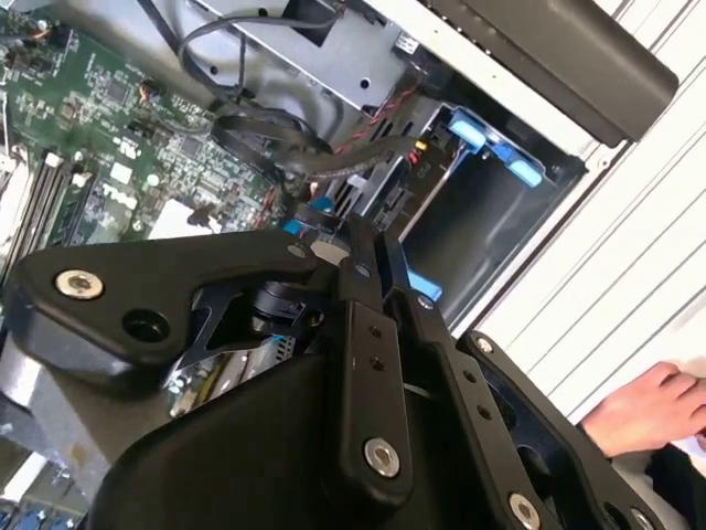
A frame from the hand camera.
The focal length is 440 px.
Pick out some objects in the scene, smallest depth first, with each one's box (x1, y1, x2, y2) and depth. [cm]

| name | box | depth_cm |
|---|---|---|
| black cable | [176, 13, 340, 62] | 21.6 |
| green circuit board | [0, 10, 276, 246] | 30.8 |
| black cable | [141, 95, 213, 136] | 31.3 |

